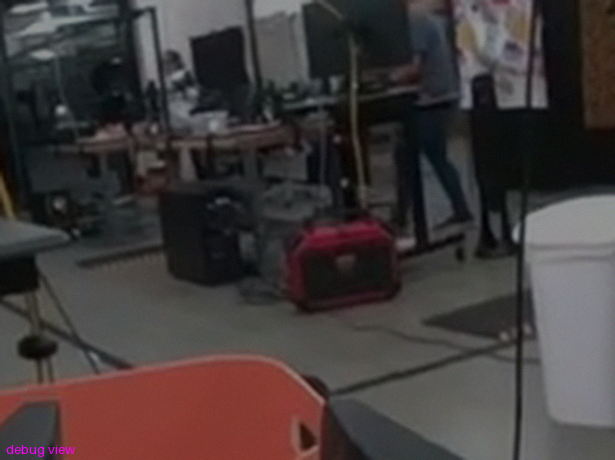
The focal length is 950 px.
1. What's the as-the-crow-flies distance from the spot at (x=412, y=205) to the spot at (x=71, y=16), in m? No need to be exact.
2.3
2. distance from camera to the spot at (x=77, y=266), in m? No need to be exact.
5.8
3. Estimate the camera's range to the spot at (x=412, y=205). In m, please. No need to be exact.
5.0
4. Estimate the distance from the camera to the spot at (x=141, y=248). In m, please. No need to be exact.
5.8
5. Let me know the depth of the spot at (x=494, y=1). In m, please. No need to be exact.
5.0
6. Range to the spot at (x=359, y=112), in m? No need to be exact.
4.8
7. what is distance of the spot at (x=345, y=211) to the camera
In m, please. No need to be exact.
4.9
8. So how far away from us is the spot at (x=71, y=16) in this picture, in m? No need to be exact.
5.5
